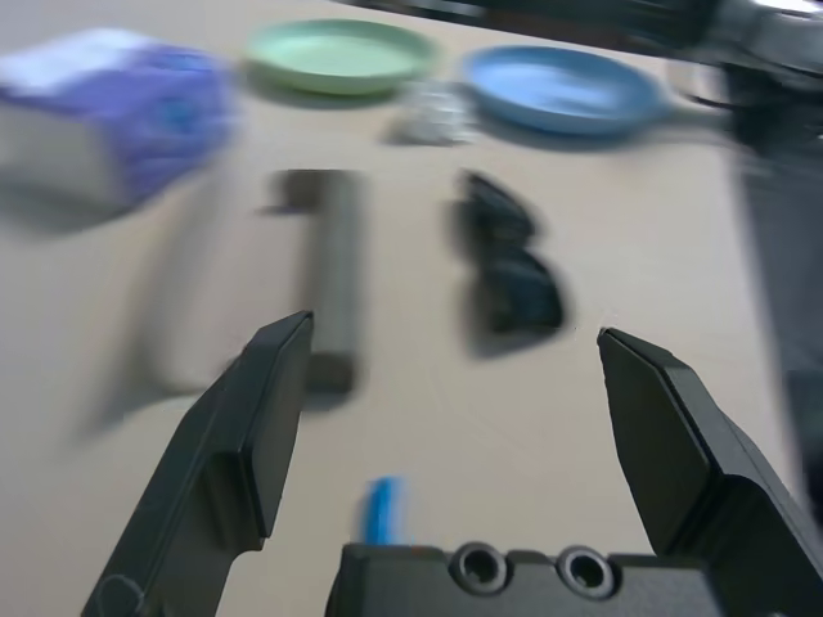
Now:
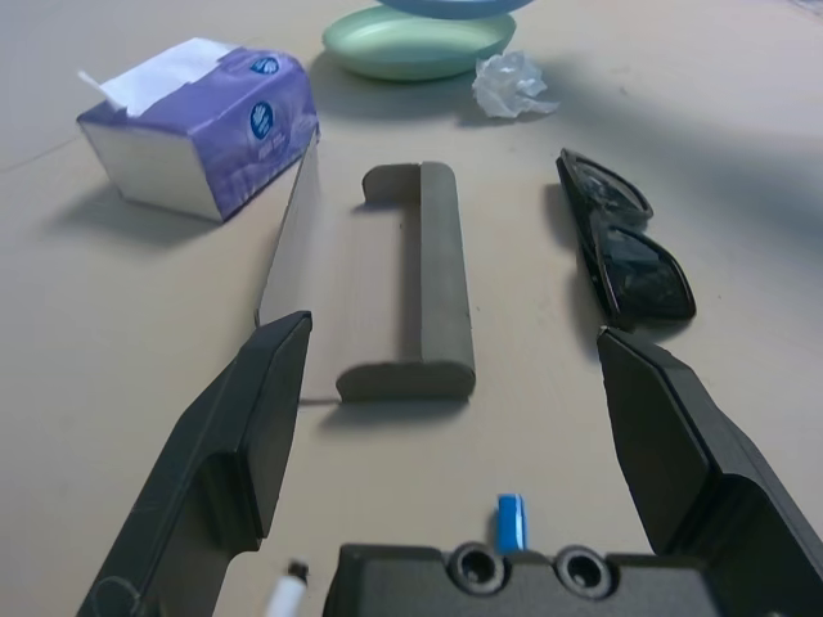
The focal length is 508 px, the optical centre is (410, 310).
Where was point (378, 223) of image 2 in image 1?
[283, 224]
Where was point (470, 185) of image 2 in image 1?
[378, 196]
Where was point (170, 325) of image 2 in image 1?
[56, 310]
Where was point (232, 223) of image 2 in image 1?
[136, 209]
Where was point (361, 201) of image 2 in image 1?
[270, 203]
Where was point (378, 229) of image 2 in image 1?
[282, 230]
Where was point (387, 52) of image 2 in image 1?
[312, 64]
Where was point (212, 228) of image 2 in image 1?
[115, 213]
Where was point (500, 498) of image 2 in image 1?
[376, 480]
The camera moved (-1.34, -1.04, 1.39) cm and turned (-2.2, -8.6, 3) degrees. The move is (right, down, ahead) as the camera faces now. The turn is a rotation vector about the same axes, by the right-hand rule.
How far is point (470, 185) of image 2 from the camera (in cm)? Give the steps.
In image 1: (378, 196)
Lens distortion: small
With the camera's turn undone = (378, 196) rotated by (2.2, 8.6, -3) degrees = (448, 175)
Parallax in x = 448 - 470 = -22 px
Pixels from centre = 448 - 410 = 38 px
Depth = (focal length * move right - pixels from centre * move ahead) / parallax = (508 * (-1.34) - 38 * 1.39) / (-22) = (-680.72 - 52.82) / (-22) = -733.54 / (-22) = 33.3 cm
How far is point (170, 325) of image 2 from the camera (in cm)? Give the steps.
In image 1: (56, 310)
Lens distortion: small
With the camera's turn undone = (56, 310) rotated by (2.2, 8.6, -3) degrees = (159, 306)
Parallax in y = 306 - 325 = -19 px
Pixels from centre = 306 - 310 = -4 px
Depth = (focal length * move down - pixels from centre * move ahead) / parallax = (508 * (-1.04) - (-4) * 1.39) / (-19) = (-528.32 - (-5.56)) / (-19) = -522.76 / (-19) = 27.5 cm
